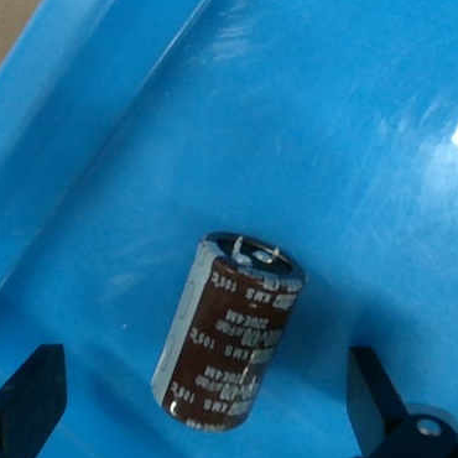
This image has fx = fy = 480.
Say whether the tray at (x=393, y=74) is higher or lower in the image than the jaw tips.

higher

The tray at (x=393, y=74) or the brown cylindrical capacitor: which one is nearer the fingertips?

the brown cylindrical capacitor

